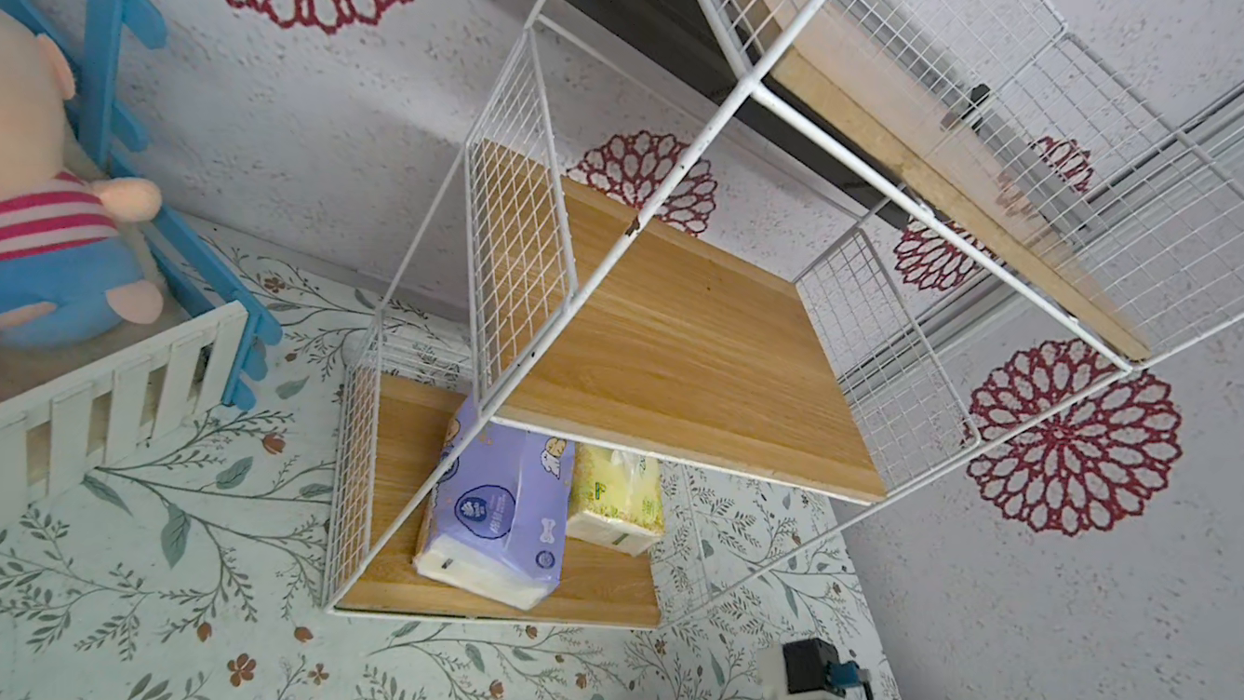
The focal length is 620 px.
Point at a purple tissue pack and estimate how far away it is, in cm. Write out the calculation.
Location: (498, 504)
Edge pixels: (429, 498), (564, 528)
Size in the image = √((564 - 429)² + (528 - 498)²) = 138 px
Actual size ≈ 10.5 cm
Depth = focal length · actual size / size in the image = 620 · 10.5 / 138 = 47.2 cm
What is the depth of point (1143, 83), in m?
0.585
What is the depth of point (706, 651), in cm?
60.3
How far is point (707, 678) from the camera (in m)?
0.588
